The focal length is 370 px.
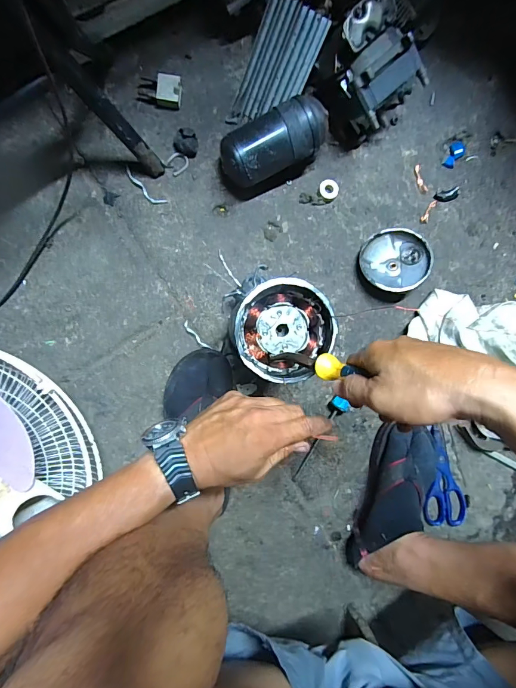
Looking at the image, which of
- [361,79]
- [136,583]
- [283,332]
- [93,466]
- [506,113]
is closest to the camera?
[136,583]

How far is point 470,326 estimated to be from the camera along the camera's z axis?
0.58 meters

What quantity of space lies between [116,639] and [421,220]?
0.66 metres

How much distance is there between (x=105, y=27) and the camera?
0.52 meters

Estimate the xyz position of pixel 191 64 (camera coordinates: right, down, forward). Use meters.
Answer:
(-0.106, -0.442, 0.582)

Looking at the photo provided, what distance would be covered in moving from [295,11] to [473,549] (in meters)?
0.76

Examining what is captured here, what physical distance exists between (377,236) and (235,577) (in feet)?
2.04

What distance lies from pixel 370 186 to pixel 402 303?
0.20 m

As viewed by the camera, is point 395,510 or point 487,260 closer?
point 395,510

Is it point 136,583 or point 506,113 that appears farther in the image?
point 506,113

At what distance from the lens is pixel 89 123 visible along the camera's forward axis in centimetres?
57.1

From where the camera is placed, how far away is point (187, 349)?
23.57 inches

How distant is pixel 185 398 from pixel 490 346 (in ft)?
1.52

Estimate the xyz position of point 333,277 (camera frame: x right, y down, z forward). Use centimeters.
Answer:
(12.5, -11.2, 61.7)

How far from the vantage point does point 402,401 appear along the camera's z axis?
0.28m

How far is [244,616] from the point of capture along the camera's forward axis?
63.9 centimetres

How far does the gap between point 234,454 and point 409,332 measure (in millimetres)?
401

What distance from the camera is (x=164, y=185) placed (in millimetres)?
589

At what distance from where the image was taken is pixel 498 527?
66.0 centimetres

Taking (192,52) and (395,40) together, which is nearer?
(395,40)

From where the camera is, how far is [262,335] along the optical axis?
1.425 ft

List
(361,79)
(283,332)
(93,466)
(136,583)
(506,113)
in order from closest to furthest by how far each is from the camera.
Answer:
1. (136,583)
2. (283,332)
3. (361,79)
4. (93,466)
5. (506,113)

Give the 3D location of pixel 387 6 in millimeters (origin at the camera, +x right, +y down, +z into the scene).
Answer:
(162, -424, 465)
